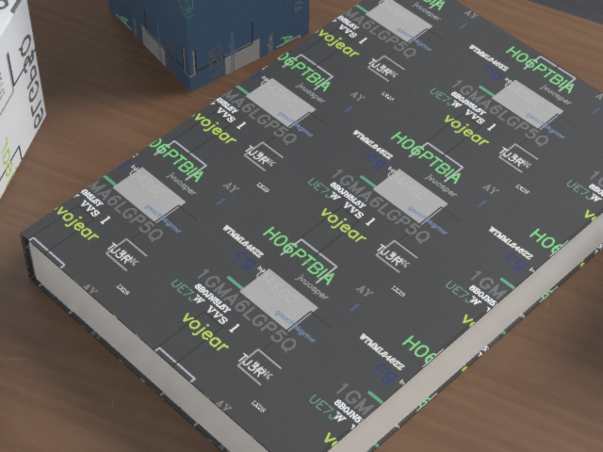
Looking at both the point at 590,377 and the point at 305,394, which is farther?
the point at 590,377

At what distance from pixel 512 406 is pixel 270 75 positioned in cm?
18.5

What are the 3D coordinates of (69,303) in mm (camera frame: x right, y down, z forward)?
(-96, 32, 618)

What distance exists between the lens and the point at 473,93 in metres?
0.662

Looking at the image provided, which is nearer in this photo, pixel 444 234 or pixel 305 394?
pixel 305 394

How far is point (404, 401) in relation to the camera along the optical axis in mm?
578

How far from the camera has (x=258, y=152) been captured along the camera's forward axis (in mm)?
638

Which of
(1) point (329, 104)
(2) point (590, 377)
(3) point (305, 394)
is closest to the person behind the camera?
(3) point (305, 394)

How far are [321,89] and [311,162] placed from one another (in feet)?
0.144

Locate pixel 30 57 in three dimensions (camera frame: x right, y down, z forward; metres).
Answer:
(-0.120, -0.074, 0.659)

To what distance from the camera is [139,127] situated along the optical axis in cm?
69.0

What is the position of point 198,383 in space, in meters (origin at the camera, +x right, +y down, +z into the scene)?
(-0.039, 0.059, 0.561)

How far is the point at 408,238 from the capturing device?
0.608 metres

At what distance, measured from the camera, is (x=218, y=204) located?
2.029 feet

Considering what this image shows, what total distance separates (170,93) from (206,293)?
148mm

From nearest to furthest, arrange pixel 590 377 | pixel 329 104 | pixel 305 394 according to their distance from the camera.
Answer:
pixel 305 394 < pixel 590 377 < pixel 329 104

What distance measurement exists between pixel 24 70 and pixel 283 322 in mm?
173

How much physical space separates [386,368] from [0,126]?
0.667 ft

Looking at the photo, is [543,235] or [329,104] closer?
[543,235]

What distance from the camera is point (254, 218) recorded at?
61.4 cm

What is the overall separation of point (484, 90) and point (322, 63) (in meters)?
0.074

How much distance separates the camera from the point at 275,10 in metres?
0.704

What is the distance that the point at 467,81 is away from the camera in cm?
66.7
